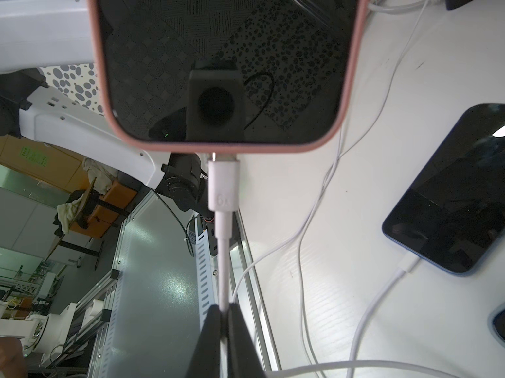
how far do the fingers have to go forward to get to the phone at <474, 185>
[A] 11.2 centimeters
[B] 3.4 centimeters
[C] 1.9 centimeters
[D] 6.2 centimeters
A
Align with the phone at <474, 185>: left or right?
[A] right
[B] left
A
